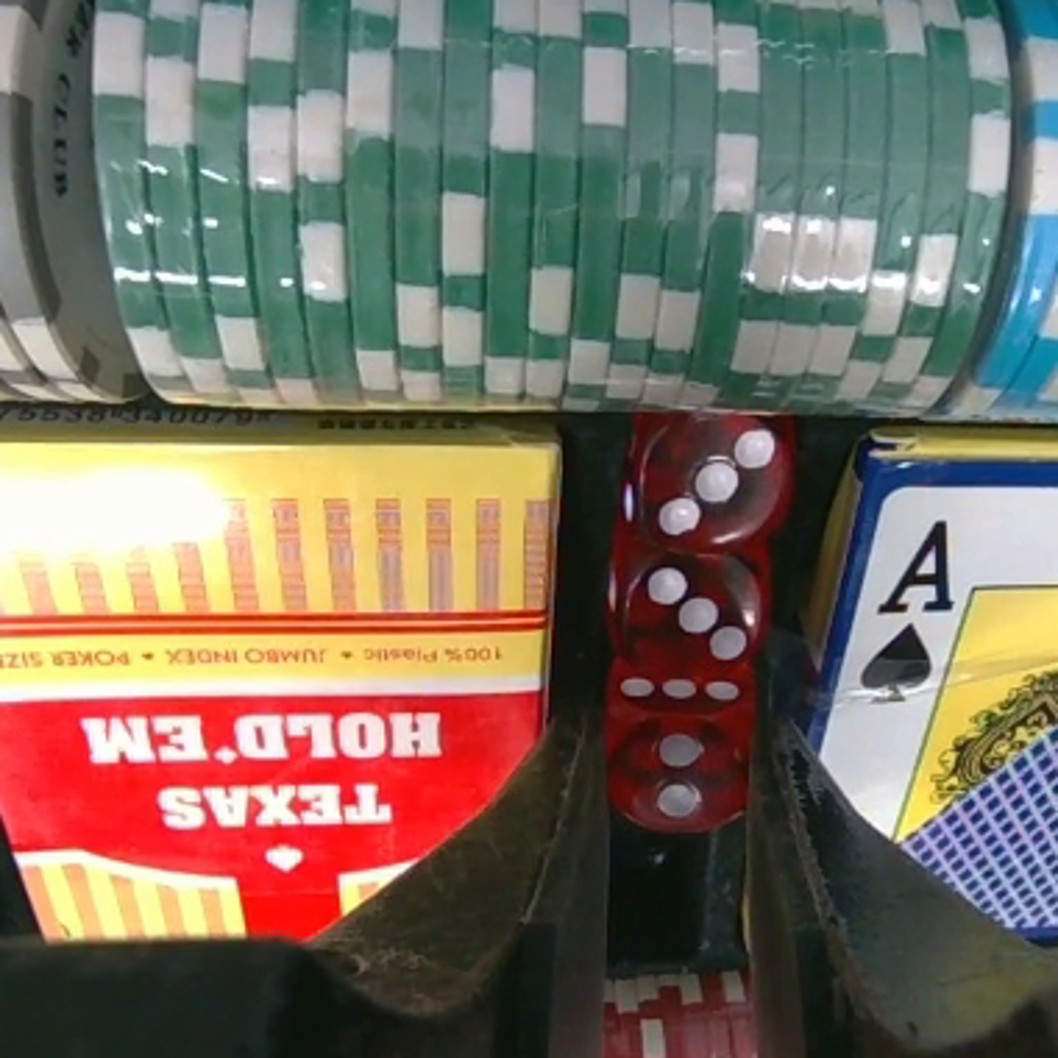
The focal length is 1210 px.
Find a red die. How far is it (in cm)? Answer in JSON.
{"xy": [705, 460], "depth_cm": 12.8}
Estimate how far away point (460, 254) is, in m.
0.09
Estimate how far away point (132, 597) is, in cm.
12.6
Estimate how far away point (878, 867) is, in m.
0.09
